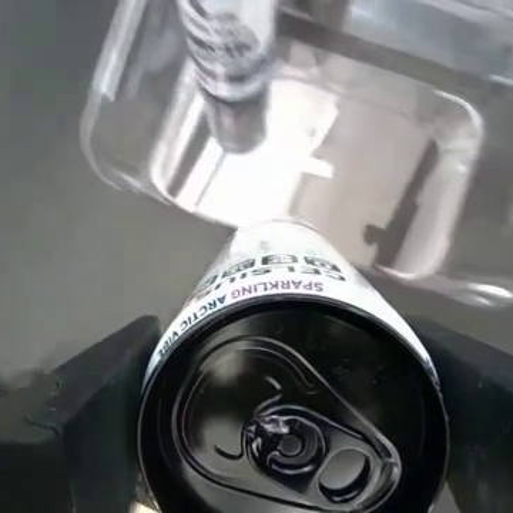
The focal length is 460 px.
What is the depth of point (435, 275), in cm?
35.0
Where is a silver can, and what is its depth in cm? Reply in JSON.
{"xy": [291, 403], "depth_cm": 8.5}
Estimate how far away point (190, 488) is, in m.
0.087
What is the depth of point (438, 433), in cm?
8.3
